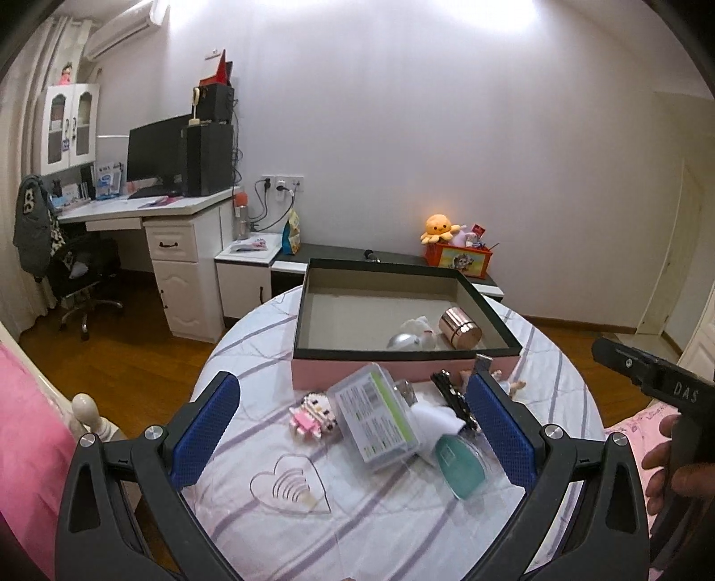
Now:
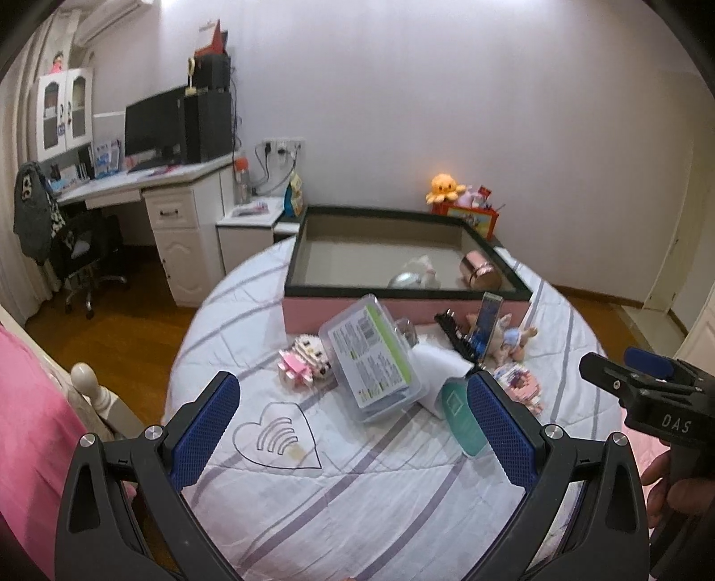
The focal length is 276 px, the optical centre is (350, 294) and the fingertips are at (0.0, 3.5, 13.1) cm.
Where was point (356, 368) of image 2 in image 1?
[361, 427]
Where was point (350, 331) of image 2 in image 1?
[355, 395]
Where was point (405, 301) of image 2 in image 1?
[404, 362]
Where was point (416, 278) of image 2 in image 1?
[414, 339]
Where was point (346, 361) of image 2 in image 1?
[351, 420]
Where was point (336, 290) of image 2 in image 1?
[341, 354]
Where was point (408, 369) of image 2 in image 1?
[407, 429]
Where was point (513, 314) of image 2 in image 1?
[503, 370]
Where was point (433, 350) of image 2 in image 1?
[429, 409]
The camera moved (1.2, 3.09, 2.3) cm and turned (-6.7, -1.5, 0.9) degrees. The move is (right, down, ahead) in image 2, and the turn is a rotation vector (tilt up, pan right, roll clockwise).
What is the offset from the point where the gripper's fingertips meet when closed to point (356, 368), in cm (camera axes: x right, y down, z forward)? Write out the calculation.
In image 1: (361, 427)
Lens distortion: too large to triangulate
Depth ≈ 20.0 cm
Right of the camera = (x − centre x) × depth / focal length = (356 − 350) × 20.0 / 276 = 0.4 cm
Down from the camera = (y − centre y) × depth / focal length = (368 − 294) × 20.0 / 276 = 5.4 cm
Offset = (right, down, depth) − fingertips = (0.4, 5.4, 20.0) − (0.0, 3.5, 13.1) = (0.4, 1.9, 6.9) cm
If I closed now, would that point be between the fingertips? no
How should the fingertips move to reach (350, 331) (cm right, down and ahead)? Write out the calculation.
In image 1: (355, 395)
Lens distortion: too large to triangulate
Depth ≈ 21.5 cm
Right of the camera ≈ -0.1 cm
Down from the camera ≈ 3.0 cm
Offset = (right, down, depth) − fingertips = (-0.1, 3.0, 21.5) − (0.0, 3.5, 13.1) = (-0.1, -0.5, 8.4) cm
If I closed now, would that point be between the fingertips? no
